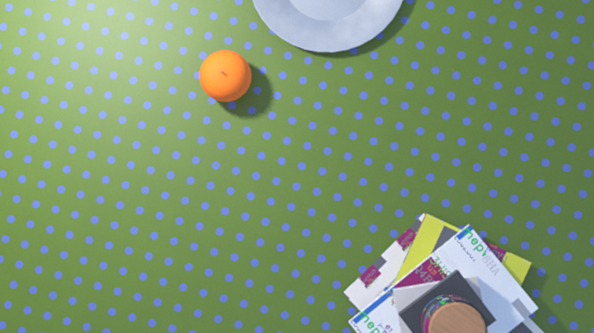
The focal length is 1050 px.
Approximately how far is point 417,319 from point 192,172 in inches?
16.08

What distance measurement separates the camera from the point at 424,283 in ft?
4.976

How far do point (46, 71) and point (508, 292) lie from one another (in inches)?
30.34

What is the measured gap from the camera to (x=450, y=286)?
1.441 metres

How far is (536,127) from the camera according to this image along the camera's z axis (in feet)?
5.127

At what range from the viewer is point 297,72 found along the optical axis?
159.3 centimetres

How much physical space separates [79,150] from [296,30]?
37.8 cm

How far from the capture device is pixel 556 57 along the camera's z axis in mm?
1568

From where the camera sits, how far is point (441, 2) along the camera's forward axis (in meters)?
1.586

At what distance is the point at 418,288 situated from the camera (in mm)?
1483

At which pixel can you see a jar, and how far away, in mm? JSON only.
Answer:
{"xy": [453, 328], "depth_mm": 1290}

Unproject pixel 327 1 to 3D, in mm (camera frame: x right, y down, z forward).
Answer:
(46, -251, 1594)

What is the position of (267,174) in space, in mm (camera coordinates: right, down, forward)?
(-44, 12, 1585)

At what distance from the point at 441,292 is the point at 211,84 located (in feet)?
1.459

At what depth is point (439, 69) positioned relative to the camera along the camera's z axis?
1579 millimetres
